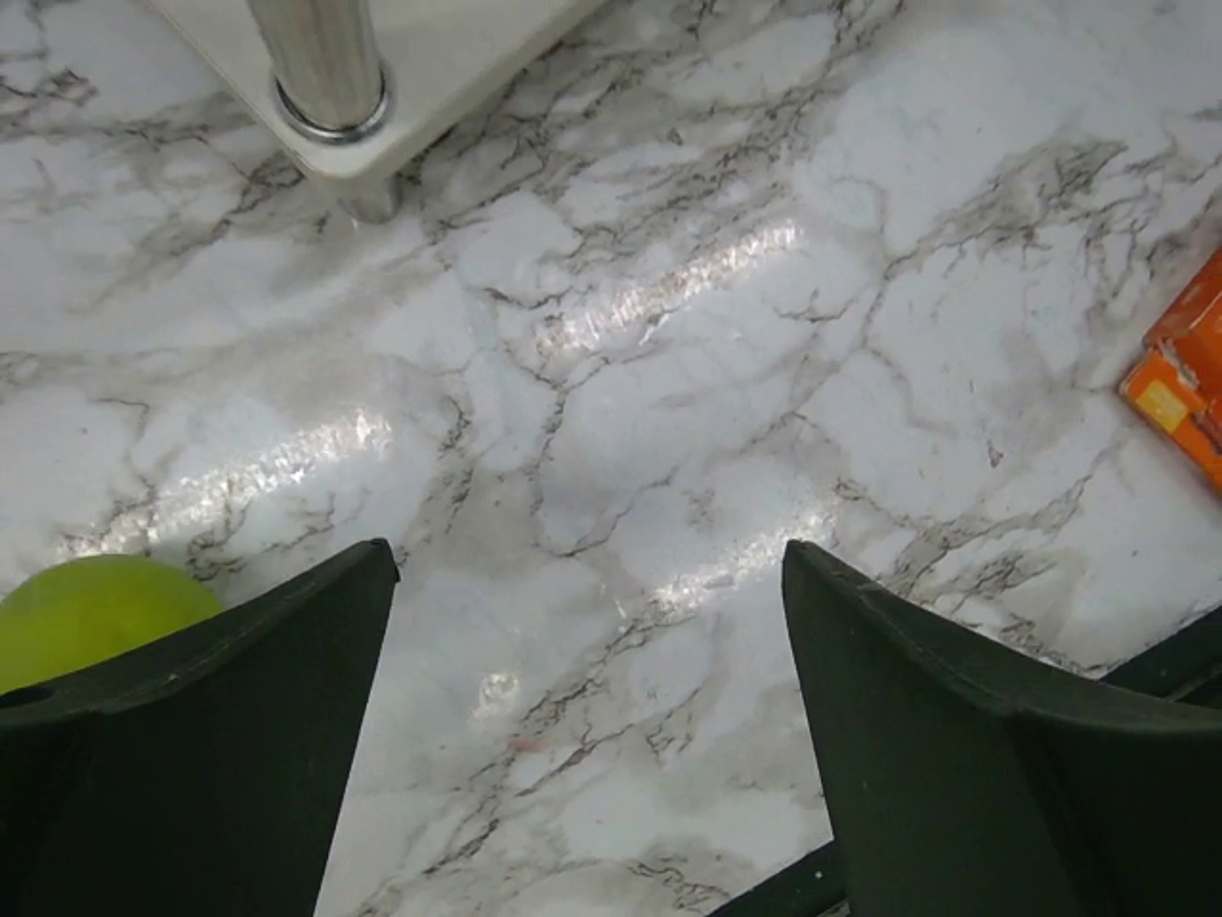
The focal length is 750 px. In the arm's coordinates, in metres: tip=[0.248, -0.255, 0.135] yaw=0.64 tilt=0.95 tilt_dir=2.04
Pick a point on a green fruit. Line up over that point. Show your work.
Green fruit: at (86, 610)
Where the gripper would land: (522, 538)
Offset right in the picture ≈ -0.118 m
Offset up in the picture ≈ -0.016 m
Picture right, in the arm's axes = (cos(yaw), sin(yaw)) = (cos(0.64), sin(0.64)) = (0.802, 0.597)
Picture up, in the arm's axes = (-sin(yaw), cos(yaw)) = (-0.597, 0.802)
Move = offset right · picture right + offset up · picture up = -0.118 · (0.802, 0.597) + (-0.016) · (-0.597, 0.802) = (-0.085, -0.083) m
Goal = tip + move = (0.248, -0.255) + (-0.085, -0.083) = (0.163, -0.338) m
Length of the move = √((-0.085)² + (-0.083)²) = 0.119 m
Lined up to begin with (within 0.02 m)? 0.119 ≥ 0.02, so no
